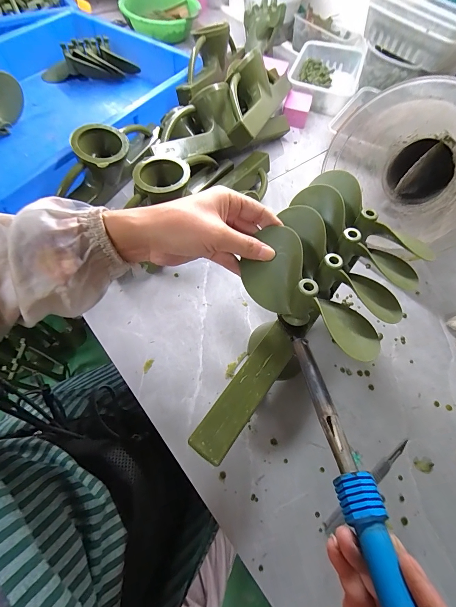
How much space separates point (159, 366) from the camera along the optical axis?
14.55 inches

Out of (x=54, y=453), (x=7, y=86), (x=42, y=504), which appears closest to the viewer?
(x=42, y=504)

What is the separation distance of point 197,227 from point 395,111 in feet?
1.096

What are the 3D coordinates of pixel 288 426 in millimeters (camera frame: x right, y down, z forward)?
(72, 147, 346)

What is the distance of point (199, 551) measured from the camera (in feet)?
1.246

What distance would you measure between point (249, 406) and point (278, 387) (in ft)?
0.361

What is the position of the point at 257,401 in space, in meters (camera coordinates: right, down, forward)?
(0.027, 0.091, 0.269)

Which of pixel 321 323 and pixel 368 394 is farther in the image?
pixel 321 323

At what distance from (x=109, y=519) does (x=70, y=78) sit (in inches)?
33.37

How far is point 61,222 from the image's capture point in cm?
23.5

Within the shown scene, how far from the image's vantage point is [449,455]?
34.0cm

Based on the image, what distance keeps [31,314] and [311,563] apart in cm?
36.0

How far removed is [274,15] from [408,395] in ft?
2.675

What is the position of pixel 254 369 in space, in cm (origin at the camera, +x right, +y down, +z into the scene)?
(2.6, 6.5, 28.2)

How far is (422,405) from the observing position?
36.8 centimetres

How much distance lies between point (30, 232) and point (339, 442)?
28.7 centimetres

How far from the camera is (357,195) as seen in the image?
1.084ft

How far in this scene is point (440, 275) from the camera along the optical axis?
0.471 metres

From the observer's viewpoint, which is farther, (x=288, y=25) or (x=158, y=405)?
(x=288, y=25)

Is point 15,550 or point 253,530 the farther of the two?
point 253,530

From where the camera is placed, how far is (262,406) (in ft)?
1.161

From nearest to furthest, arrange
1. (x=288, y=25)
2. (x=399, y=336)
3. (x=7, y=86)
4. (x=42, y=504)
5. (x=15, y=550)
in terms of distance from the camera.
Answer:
(x=15, y=550) → (x=42, y=504) → (x=399, y=336) → (x=7, y=86) → (x=288, y=25)

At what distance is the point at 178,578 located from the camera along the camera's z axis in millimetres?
351
